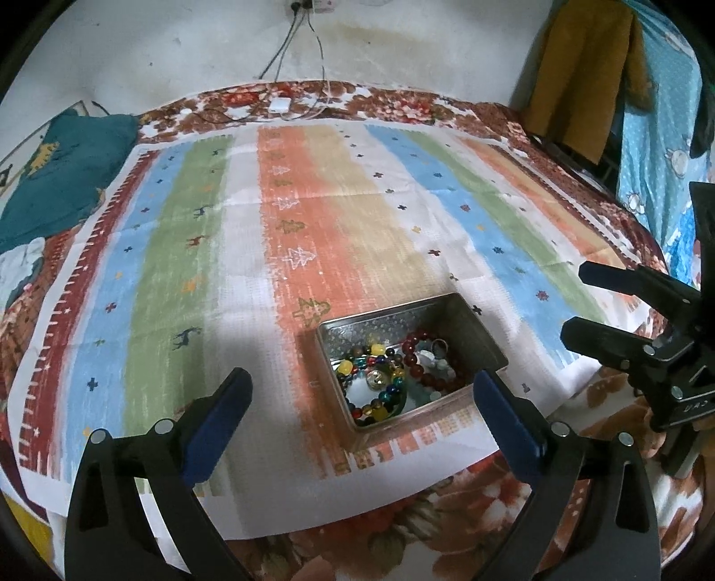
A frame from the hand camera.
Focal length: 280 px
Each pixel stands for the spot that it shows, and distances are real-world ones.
| the spot at pixel (285, 168) → the spot at pixel (545, 291) length | 526 millimetres |
| depth separation the spot at pixel (153, 261) to the spot at pixel (285, 168) | 194 millimetres |
| more distant of the spot at pixel (275, 172) / the spot at pixel (207, 247) | The spot at pixel (275, 172) |
| the spot at pixel (208, 213)-to-spot at pixel (414, 114) depth gap | 478 millimetres |
| the spot at pixel (545, 291) camera depth | 370 millimetres |
| the spot at pixel (207, 247) to the spot at pixel (414, 114) straight line | 903 millimetres |
